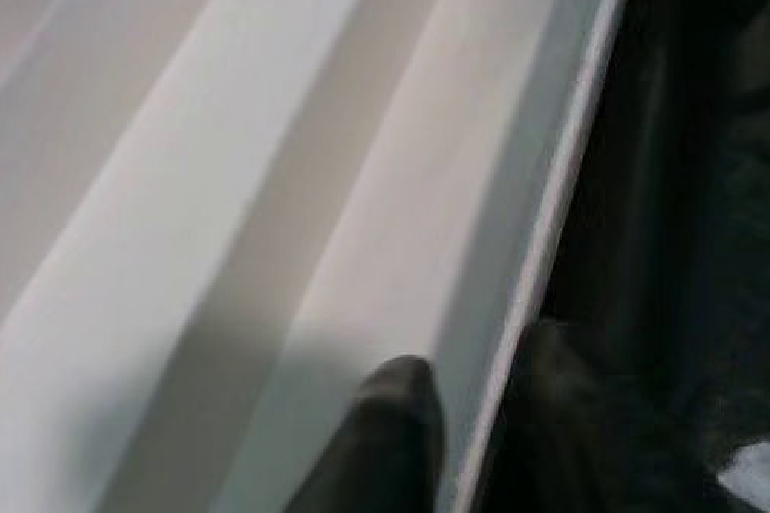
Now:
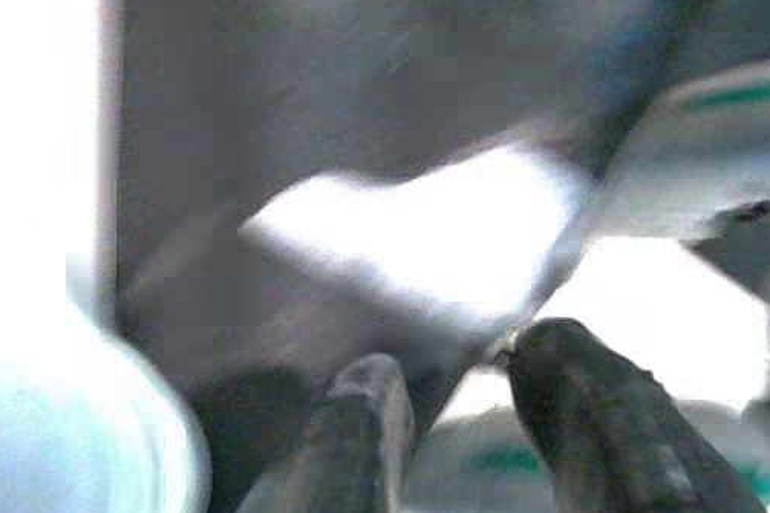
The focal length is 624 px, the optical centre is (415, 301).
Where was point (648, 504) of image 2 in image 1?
on the gripper
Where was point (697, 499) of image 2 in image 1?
on the gripper
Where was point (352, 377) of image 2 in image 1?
moved
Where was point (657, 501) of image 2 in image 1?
on the gripper
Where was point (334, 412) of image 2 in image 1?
on the gripper
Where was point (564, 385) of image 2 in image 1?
on the gripper
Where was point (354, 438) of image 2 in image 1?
on the gripper
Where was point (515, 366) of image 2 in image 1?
on the gripper
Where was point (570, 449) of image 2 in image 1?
on the gripper
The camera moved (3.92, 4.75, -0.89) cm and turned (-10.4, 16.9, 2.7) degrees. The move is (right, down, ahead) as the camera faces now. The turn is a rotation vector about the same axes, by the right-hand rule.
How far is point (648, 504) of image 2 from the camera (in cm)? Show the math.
Same point in image 1: it moves with the camera, so can't triangulate
Estimated depth ~ 6.2 cm
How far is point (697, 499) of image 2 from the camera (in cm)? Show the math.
Same point in image 1: it moves with the camera, so can't triangulate
Estimated depth ~ 6.0 cm
